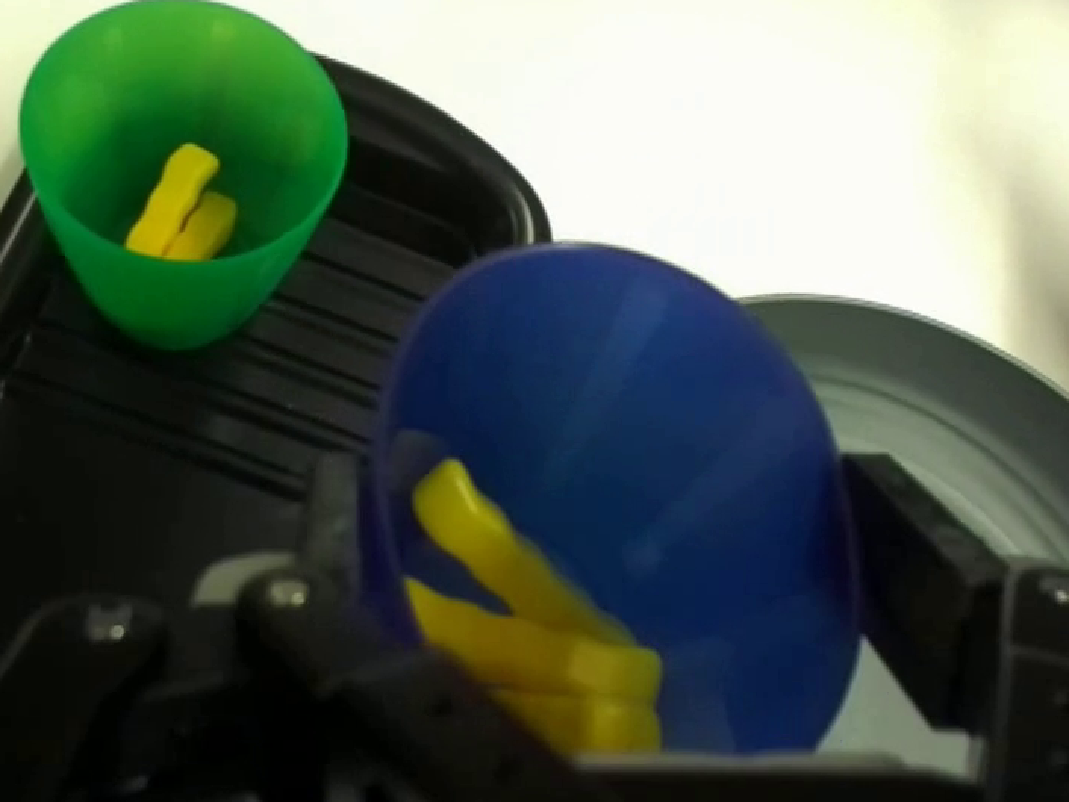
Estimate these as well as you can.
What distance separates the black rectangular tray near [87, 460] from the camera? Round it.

Approximately 31 cm

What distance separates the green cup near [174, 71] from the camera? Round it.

Approximately 30 cm

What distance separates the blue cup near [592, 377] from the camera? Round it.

Approximately 18 cm

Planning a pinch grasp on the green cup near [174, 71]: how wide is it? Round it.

Approximately 8 cm

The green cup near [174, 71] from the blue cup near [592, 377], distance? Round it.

Approximately 17 cm

